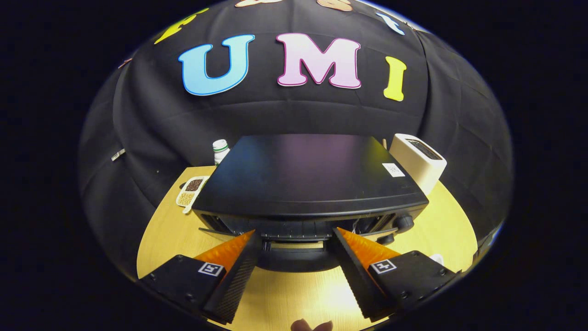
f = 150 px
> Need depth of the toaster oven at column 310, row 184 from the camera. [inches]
7.5 inches.
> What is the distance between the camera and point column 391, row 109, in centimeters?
62.3 centimeters.
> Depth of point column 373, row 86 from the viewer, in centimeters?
53.4 centimeters.
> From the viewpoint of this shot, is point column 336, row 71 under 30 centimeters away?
No.
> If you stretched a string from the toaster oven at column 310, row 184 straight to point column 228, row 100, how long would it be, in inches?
22.0 inches.
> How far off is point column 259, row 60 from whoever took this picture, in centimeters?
41.1 centimeters.
